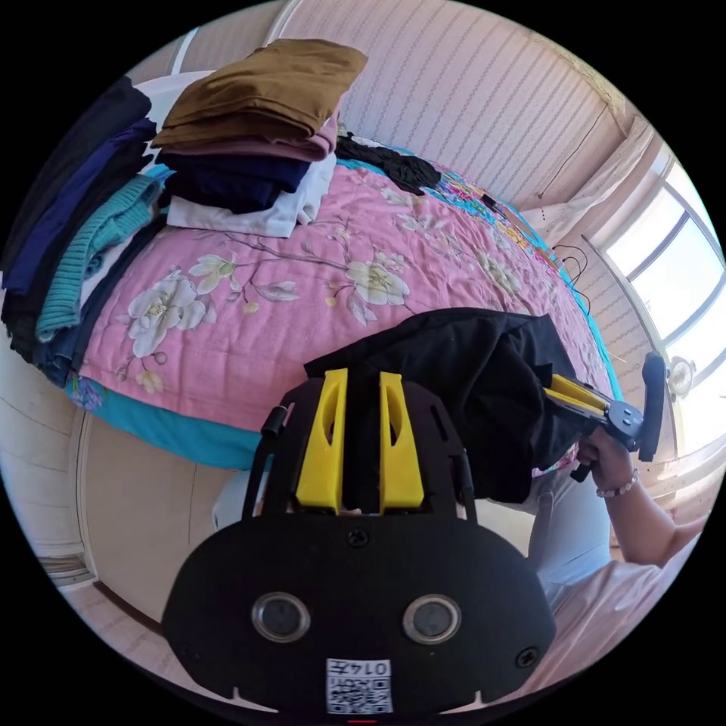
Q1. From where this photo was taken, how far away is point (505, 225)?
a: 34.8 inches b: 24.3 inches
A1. a

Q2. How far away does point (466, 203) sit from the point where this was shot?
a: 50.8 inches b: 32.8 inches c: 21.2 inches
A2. b

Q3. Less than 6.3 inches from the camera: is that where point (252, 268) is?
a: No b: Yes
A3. a

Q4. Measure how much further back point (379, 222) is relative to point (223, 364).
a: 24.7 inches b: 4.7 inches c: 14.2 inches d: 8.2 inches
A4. d

